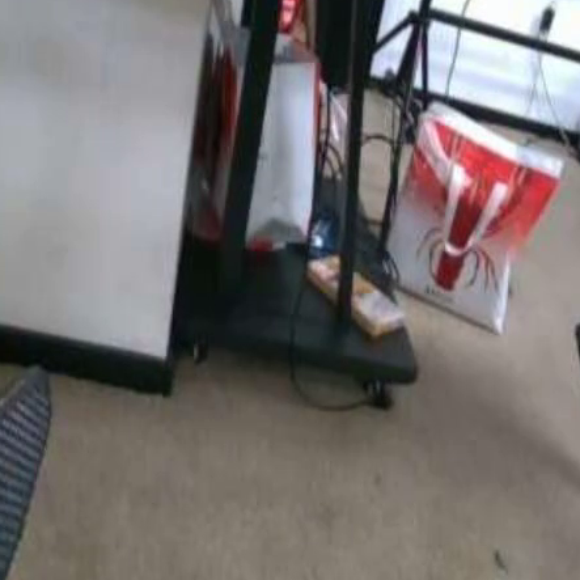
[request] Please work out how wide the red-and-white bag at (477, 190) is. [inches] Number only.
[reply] 10.2
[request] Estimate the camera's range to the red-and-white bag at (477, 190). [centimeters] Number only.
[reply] 127.7
